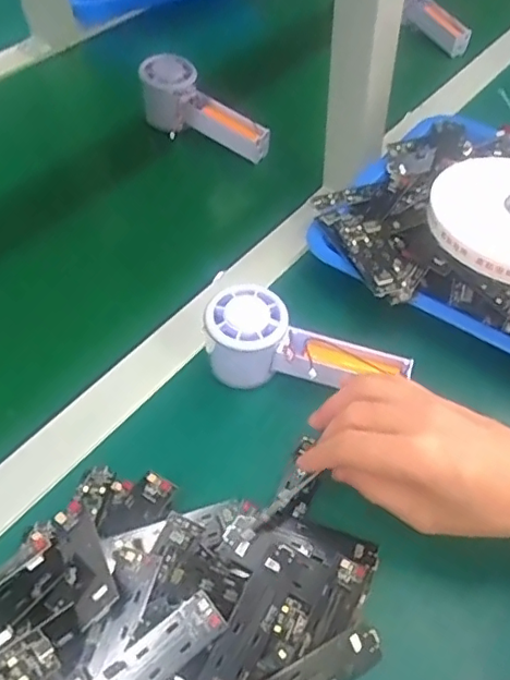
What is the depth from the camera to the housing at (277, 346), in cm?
44.4
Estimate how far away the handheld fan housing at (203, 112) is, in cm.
63.1
